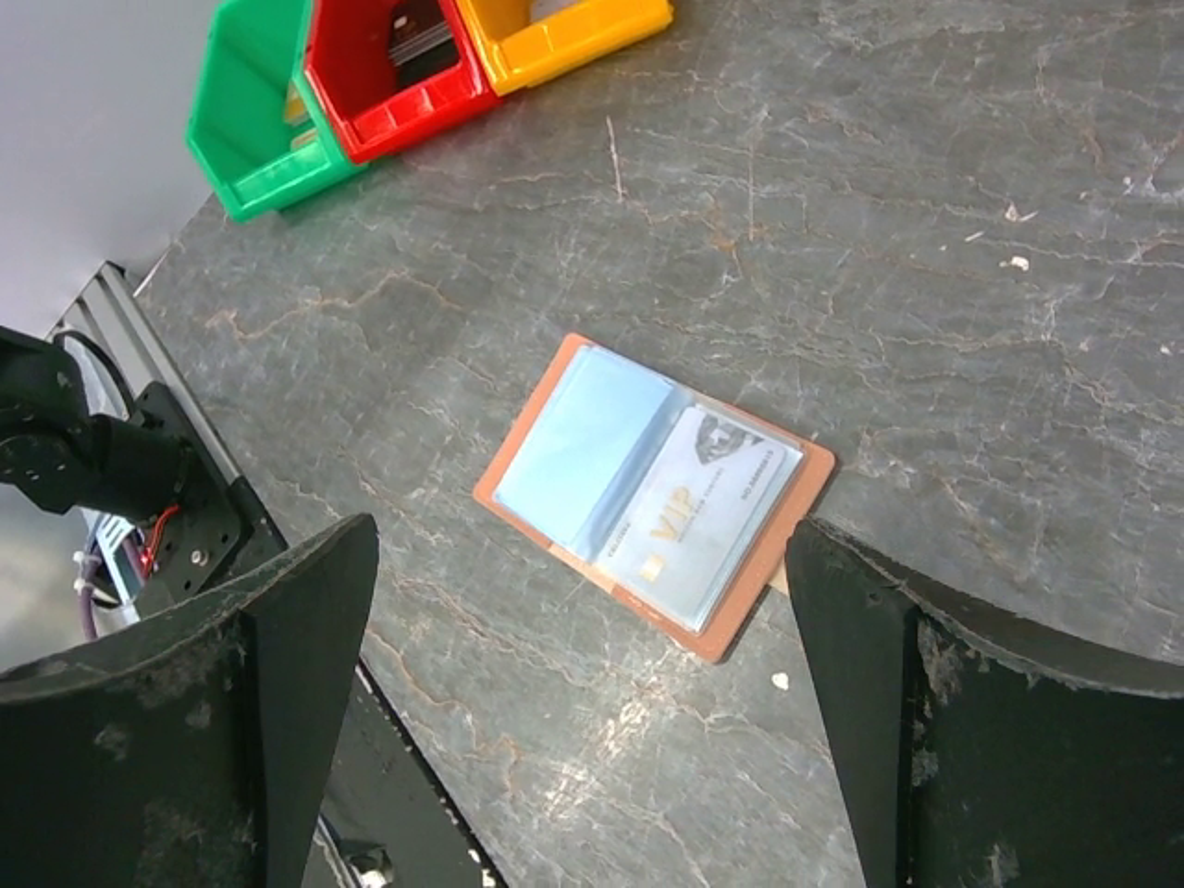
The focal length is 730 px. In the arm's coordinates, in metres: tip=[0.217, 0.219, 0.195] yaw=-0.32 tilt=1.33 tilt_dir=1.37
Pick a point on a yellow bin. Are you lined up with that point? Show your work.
Yellow bin: pixel (528, 41)
Going straight down, the gripper lands at: (775, 646)
Gap right in the picture ≈ -0.094 m
Gap up in the picture ≈ 0.358 m
Picture right, in the arm's axes = (cos(yaw), sin(yaw)) = (cos(-0.32), sin(-0.32)) = (0.949, -0.315)
Picture up, in the arm's axes = (-sin(yaw), cos(yaw)) = (0.315, 0.949)
Move = gap right × picture right + gap up × picture up = -0.094 × (0.949, -0.315) + 0.358 × (0.315, 0.949) = (0.024, 0.369) m
New position = tip + move = (0.217, 0.219) + (0.024, 0.369) = (0.241, 0.588) m
Distance to move = √(0.024² + 0.369²) = 0.370 m
Lined up (within 0.02 m)? 0.370 ≥ 0.02, so no
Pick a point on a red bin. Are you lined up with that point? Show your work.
Red bin: pixel (404, 111)
Going straight down, the gripper lands at: (775, 646)
Gap right in the picture ≈ -0.194 m
Gap up in the picture ≈ 0.355 m
Picture right, in the arm's axes = (cos(yaw), sin(yaw)) = (cos(-0.32), sin(-0.32)) = (0.949, -0.315)
Picture up, in the arm's axes = (-sin(yaw), cos(yaw)) = (0.315, 0.949)
Move = gap right × picture right + gap up × picture up = -0.194 × (0.949, -0.315) + 0.355 × (0.315, 0.949) = (-0.072, 0.398) m
New position = tip + move = (0.217, 0.219) + (-0.072, 0.398) = (0.145, 0.617) m
Distance to move = √((-0.072)² + 0.398²) = 0.404 m
Lined up (within 0.02 m)? 0.404 ≥ 0.02, so no
